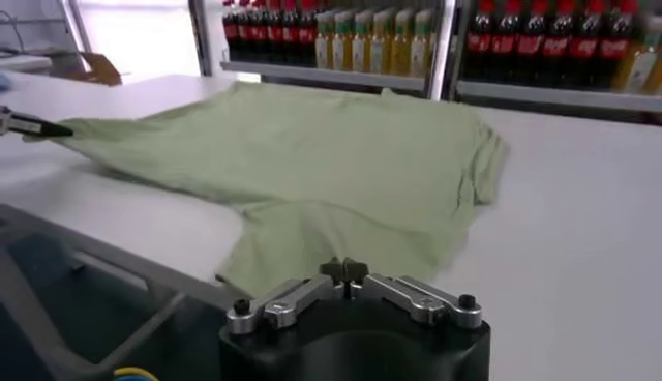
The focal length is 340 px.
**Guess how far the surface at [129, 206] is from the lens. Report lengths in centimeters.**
37.3 cm.

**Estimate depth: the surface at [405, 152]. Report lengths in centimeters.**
48.6 cm.

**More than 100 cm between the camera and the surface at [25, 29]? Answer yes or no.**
Yes.

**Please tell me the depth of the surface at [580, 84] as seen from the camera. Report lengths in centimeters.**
102.0 cm.

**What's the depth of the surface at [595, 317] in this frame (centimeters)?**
24.8 cm.

